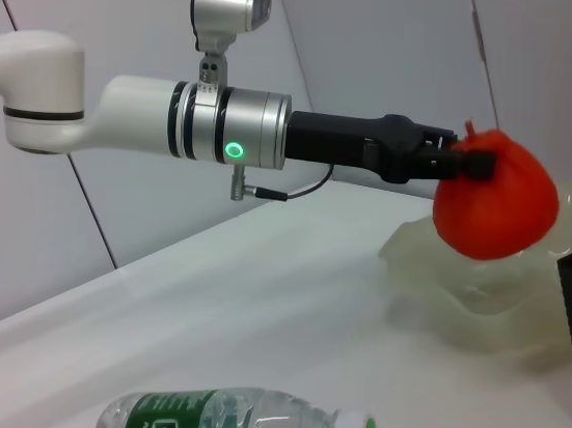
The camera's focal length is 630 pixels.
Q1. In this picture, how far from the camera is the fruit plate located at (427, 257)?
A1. Estimated at 545 millimetres.

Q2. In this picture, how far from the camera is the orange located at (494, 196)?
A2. Estimated at 416 millimetres.

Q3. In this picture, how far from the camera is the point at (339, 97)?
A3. Estimated at 880 millimetres.

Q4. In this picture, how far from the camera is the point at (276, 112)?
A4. Estimated at 441 millimetres.

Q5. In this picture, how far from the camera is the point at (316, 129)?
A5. Estimated at 441 millimetres.

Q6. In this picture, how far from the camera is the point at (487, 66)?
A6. Estimated at 597 millimetres.

